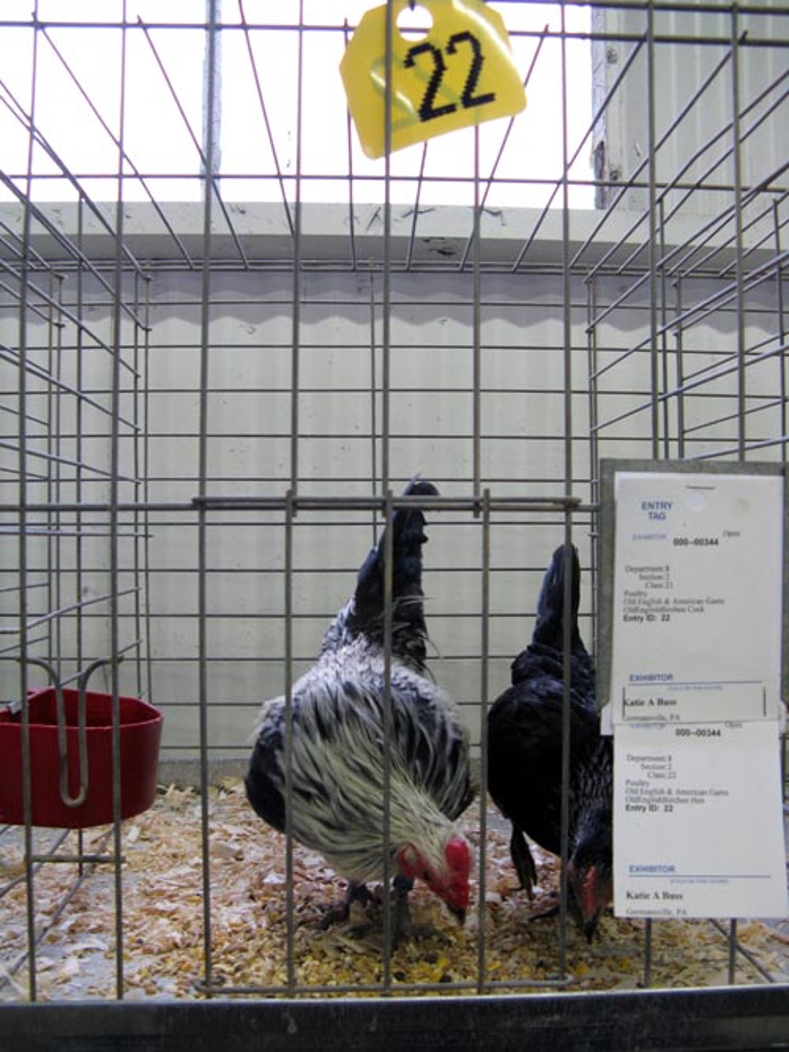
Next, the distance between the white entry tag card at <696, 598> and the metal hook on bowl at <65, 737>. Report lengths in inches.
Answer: The distance is about 13.9 in.
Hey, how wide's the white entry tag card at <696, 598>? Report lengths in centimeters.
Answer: It measures about 7.2 cm.
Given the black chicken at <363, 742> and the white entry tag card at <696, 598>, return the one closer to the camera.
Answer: Should be the white entry tag card.
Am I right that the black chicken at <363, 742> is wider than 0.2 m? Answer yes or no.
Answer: No.
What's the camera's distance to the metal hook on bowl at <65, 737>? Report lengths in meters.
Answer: Estimated at 0.537 m.
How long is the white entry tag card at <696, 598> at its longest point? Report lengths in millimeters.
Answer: 105 mm or so.
